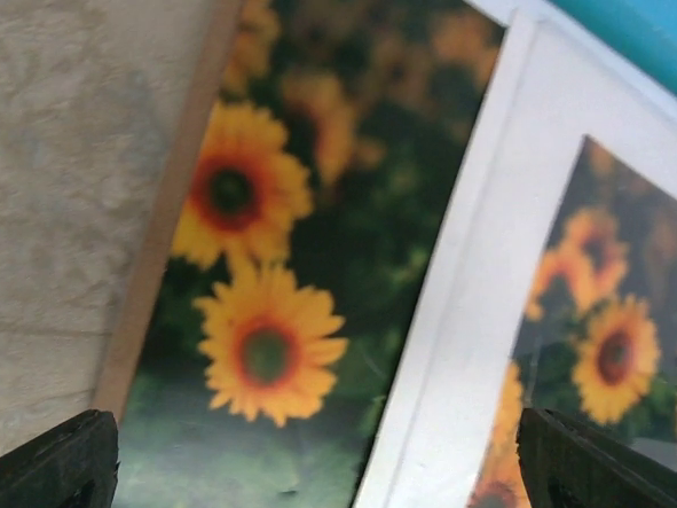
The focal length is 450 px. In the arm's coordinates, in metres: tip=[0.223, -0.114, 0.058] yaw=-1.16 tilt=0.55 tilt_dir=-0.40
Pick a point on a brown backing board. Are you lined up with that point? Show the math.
Brown backing board: pixel (125, 344)
Going straight down, the gripper lands at: (256, 377)
Offset right in the picture ≈ -0.038 m
Offset up in the picture ≈ 0.013 m
Picture right, in the arm's axes = (cos(yaw), sin(yaw)) = (cos(-1.16), sin(-1.16)) = (0.399, -0.917)
Picture up, in the arm's axes = (-sin(yaw), cos(yaw)) = (0.917, 0.399)
Move = offset right × picture right + offset up × picture up = -0.038 × (0.399, -0.917) + 0.013 × (0.917, 0.399) = (-0.003, 0.040) m
New position = tip + move = (0.223, -0.114) + (-0.003, 0.040) = (0.220, -0.074) m
Length of the move = √((-0.003)² + 0.040²) = 0.040 m
Lined up (within 0.02 m)? 0.040 ≥ 0.02, so no
